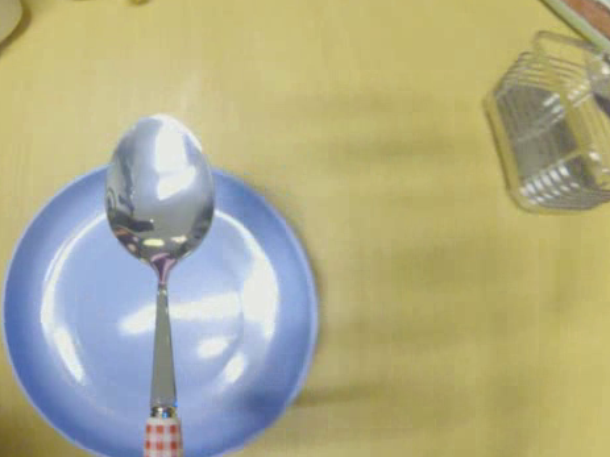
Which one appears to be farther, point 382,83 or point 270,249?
point 382,83

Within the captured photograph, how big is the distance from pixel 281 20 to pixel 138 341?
301 millimetres

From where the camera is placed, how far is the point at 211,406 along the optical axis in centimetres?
23.5

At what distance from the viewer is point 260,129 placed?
0.947 ft

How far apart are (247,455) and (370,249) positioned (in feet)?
0.551

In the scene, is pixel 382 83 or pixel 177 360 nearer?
pixel 177 360

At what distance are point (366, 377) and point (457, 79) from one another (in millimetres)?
261

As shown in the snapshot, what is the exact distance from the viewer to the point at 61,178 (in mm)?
278

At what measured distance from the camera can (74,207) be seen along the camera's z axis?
255 mm

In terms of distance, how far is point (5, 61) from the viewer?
0.307m

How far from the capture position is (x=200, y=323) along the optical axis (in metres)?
0.251

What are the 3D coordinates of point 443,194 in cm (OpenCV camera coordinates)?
(9.5, -2.9, 28.5)

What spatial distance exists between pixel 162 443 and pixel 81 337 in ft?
0.573

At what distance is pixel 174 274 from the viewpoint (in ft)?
0.847

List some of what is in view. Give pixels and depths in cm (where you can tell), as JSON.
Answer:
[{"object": "blue plate", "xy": [239, 344], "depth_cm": 24.8}, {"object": "spoon", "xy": [160, 198]}, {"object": "wire cutlery holder", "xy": [560, 134]}]

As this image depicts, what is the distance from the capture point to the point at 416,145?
0.293 m

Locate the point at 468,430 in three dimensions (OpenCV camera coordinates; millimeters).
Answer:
(121, 142, 248)
